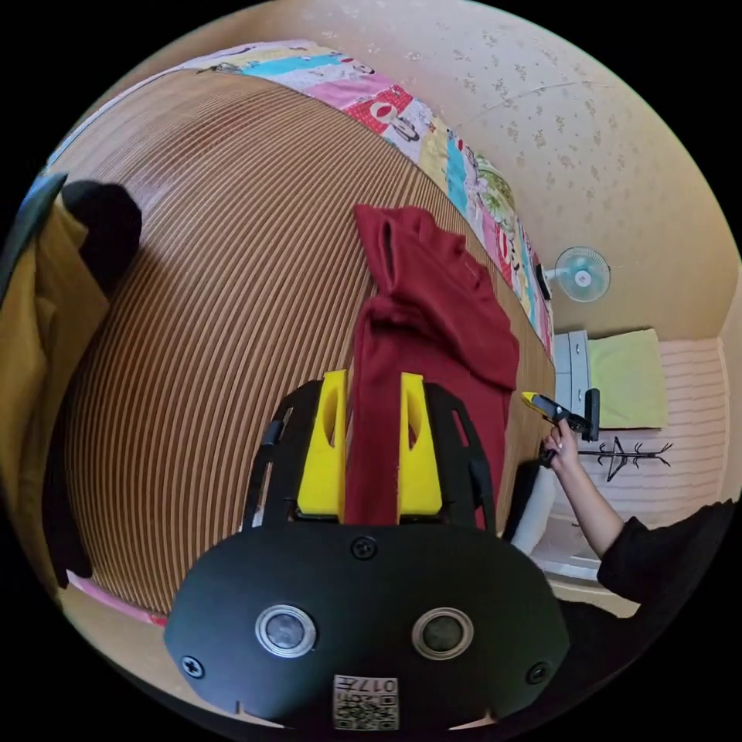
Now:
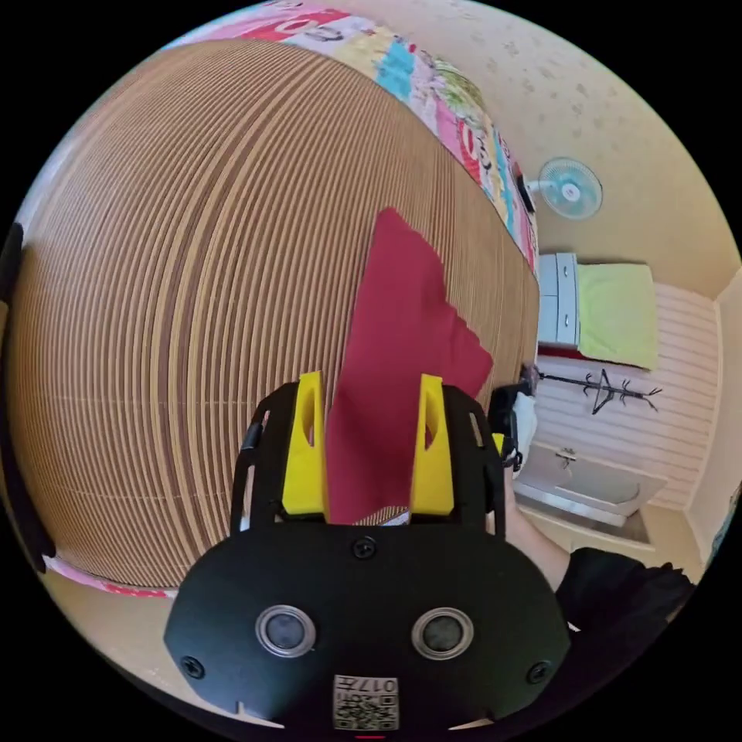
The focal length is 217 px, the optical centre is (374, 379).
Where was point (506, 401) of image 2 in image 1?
[529, 472]
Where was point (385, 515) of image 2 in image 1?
hidden
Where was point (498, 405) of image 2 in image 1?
[524, 475]
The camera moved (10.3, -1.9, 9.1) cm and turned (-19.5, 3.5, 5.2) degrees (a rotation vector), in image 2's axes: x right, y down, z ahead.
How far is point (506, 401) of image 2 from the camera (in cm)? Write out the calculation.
Same point in image 1: (529, 472)
Lens distortion: too large to triangulate
Depth by eye ≈ 54.2 cm
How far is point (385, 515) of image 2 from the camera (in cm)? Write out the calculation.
Same point in image 1: hidden, so can't triangulate
Depth by eye ≈ 33.8 cm
